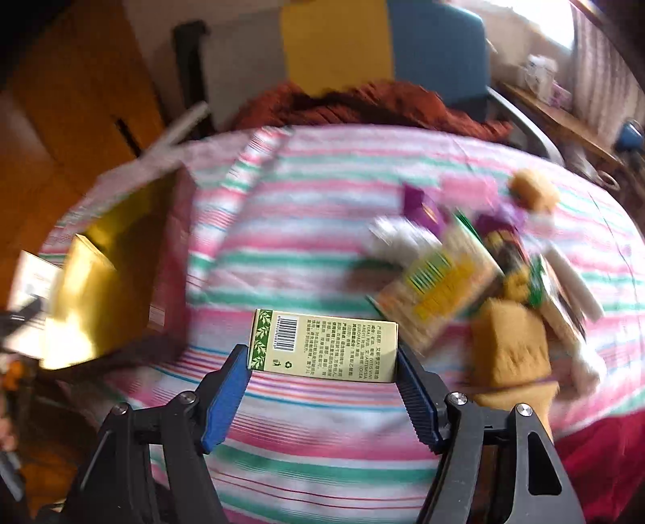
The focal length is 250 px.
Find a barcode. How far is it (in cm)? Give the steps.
Position in the image: (287, 324)
Edge pixels: (283, 350), (287, 316)
Size in pixels = √((287 - 283)² + (350 - 316)²) = 34 px
Actual size ≈ 1.6 cm
Depth = focal length × actual size / size in pixels = 250 × 1.6 / 34 = 11.8 cm
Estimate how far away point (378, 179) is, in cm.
28.7
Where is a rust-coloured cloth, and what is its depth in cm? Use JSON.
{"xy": [386, 102], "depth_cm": 41.8}
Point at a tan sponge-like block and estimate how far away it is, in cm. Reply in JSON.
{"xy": [509, 335], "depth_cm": 13.7}
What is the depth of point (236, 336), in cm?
20.1
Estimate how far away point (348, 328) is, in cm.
11.0
